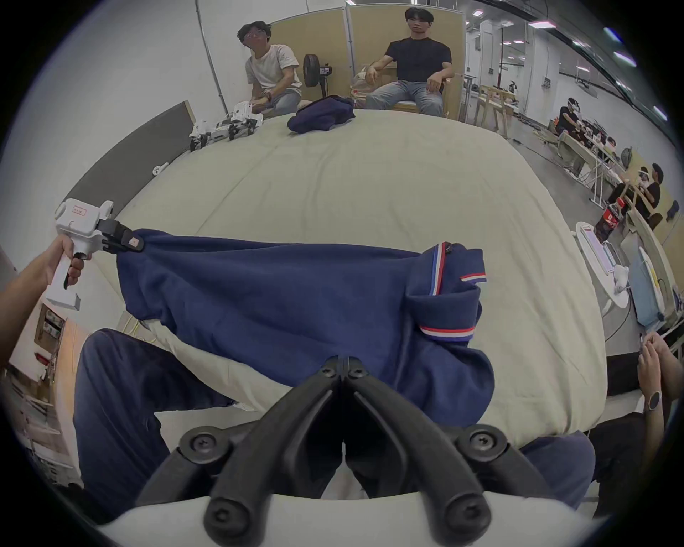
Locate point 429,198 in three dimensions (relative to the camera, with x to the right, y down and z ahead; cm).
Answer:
(16.5, -14.1, 34.2)

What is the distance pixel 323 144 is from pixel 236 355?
0.589m

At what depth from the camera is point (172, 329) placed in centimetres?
22.8

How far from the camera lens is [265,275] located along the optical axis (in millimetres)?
225

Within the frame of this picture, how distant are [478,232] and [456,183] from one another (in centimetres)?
15.1

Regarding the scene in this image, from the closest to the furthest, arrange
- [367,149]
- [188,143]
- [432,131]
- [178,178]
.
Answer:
[367,149] → [432,131] → [178,178] → [188,143]

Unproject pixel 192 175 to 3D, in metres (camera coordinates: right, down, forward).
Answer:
(-0.610, -0.400, 0.616)

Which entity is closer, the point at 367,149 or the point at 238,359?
the point at 238,359

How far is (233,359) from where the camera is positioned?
210mm

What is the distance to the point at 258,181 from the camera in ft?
1.466

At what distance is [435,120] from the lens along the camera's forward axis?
0.670 metres

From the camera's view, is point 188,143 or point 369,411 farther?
point 188,143

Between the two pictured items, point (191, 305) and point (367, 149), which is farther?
point (367, 149)

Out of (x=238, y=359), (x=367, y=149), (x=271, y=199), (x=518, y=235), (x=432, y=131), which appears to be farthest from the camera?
(x=432, y=131)

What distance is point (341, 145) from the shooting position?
0.514 meters

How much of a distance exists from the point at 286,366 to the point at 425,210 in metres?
0.318

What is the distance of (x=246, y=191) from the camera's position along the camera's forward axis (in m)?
0.427

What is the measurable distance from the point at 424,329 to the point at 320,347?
0.110 m

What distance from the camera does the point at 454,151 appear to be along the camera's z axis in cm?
46.4

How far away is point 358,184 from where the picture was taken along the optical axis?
1.255 feet

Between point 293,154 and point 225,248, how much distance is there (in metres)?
0.384

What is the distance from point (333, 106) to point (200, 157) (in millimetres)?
717

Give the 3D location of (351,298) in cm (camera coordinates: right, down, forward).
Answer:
(1.0, 2.7, 22.1)
